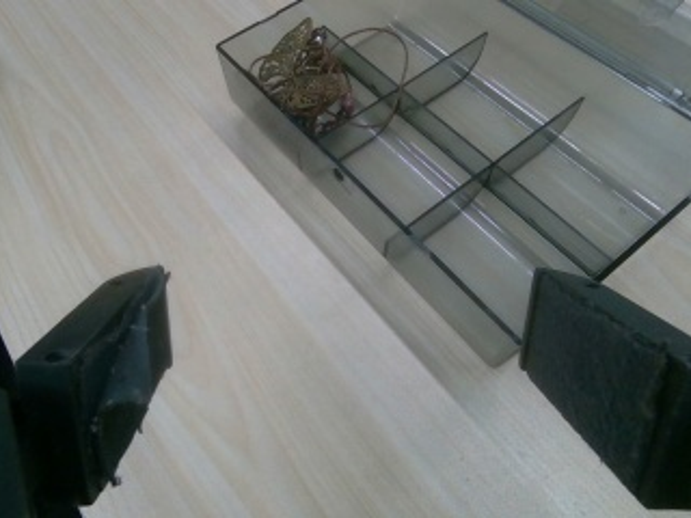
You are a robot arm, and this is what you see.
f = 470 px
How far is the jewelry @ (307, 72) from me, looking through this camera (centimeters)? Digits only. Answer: 22.6
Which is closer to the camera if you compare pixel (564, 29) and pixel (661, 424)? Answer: pixel (661, 424)
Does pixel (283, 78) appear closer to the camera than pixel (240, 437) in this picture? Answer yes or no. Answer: no
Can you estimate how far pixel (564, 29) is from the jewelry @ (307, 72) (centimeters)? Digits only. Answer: 15.5
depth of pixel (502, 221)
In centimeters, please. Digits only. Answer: 22.0
